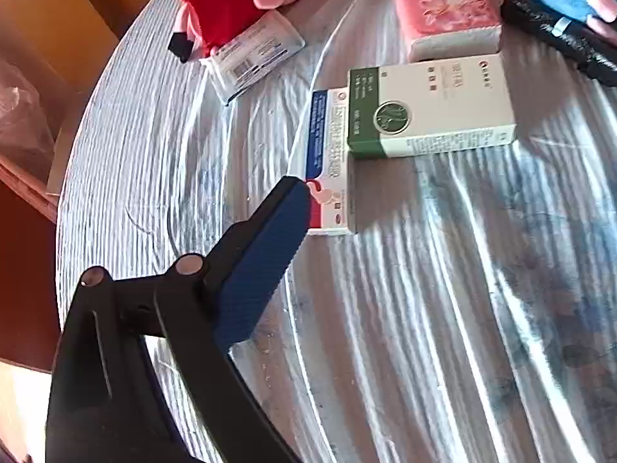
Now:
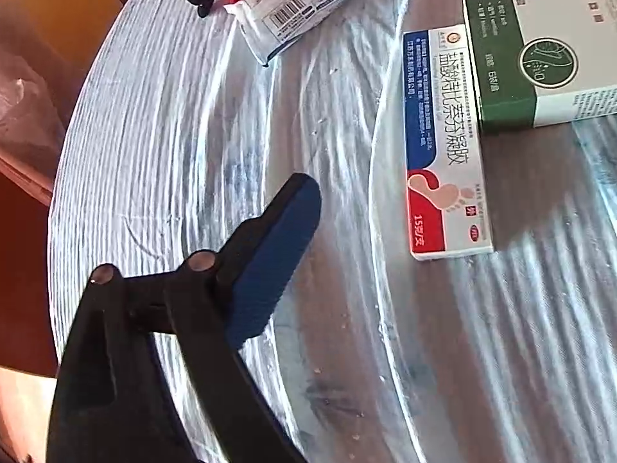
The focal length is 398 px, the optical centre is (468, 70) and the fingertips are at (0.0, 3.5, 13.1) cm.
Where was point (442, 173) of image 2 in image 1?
[324, 182]
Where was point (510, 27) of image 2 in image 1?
[373, 92]
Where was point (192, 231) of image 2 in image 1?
[175, 215]
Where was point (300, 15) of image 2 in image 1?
[250, 71]
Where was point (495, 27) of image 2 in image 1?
[364, 92]
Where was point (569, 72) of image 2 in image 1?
[404, 124]
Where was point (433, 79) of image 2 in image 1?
[326, 123]
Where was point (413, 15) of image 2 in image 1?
[322, 76]
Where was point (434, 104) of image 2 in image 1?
[325, 140]
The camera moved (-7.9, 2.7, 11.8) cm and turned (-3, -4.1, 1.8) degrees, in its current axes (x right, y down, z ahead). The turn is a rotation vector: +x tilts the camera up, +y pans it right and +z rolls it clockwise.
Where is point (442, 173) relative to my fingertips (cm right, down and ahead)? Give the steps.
Same point in image 1: (324, 182)
Lens distortion: too large to triangulate
Depth by eye: about 19.0 cm
Right of the camera = (x - centre x) * depth / focal length = (442 - 468) * 19.0 / 398 = -1.2 cm
Down from the camera = (y - centre y) * depth / focal length = (173 - 70) * 19.0 / 398 = 4.9 cm
From the fingertips = (right, down, depth) - fingertips = (-1.2, 4.9, 19.0) - (0.0, 3.5, 13.1) = (-1.2, 1.4, 5.9) cm
If I closed now, would that point be between the fingertips? no
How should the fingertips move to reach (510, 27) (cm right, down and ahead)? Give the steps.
Same point in image 1: (373, 92)
Lens distortion: small
With the camera's turn undone = (373, 92) rotated by (3, 4.1, -1.8) degrees = (403, 73)
Disparity in x = 403 - 510 = -107 px
Pixels from centre = 403 - 468 = -65 px
Depth = (focal length * move right - pixels from centre * move ahead) / disparity = (398 * (-7.9) - (-65) * 11.8) / (-107) = (-3144.2 - (-767)) / (-107) = -2377.2 / (-107) = 22.2 cm
Right of the camera = (x - centre x) * depth / focal length = (510 - 468) * 22.2 / 398 = 2.3 cm
Down from the camera = (y - centre y) * depth / focal length = (27 - 70) * 22.2 / 398 = -2.4 cm
From the fingertips = (right, down, depth) - fingertips = (2.3, -2.4, 22.2) - (0.0, 3.5, 13.1) = (2.3, -5.9, 9.1) cm
If I closed now, would that point be between the fingertips? no
